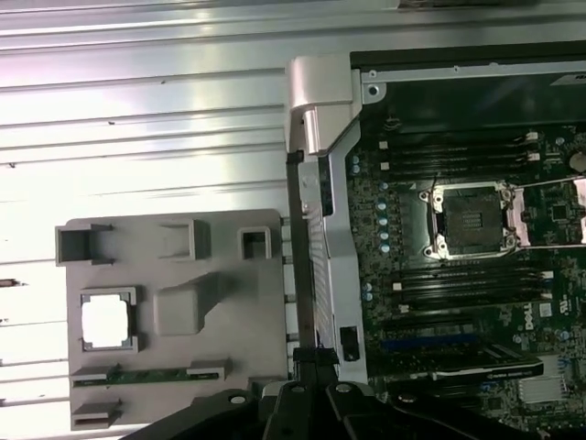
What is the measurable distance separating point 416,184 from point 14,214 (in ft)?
1.352

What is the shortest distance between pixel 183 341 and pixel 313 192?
0.231 meters

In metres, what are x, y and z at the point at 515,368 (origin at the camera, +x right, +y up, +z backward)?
(0.179, -0.115, -0.287)

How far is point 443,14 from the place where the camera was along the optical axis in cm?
38.7

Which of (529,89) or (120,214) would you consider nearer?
(529,89)

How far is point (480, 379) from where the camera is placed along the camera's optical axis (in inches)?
11.34

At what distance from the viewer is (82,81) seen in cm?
37.5

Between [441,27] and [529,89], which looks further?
[441,27]

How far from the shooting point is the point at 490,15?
0.389m

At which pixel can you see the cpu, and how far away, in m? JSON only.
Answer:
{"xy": [105, 321], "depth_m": 0.346}

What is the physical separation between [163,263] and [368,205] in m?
0.214

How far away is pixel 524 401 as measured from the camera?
352 millimetres

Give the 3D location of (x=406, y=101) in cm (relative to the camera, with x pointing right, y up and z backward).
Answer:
(8.4, 9.1, -26.6)

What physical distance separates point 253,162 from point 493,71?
0.230 meters

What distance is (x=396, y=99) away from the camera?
0.846 ft

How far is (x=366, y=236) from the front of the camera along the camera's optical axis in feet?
1.179

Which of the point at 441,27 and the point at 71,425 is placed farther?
the point at 441,27

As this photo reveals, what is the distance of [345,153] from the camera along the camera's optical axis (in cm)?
22.5
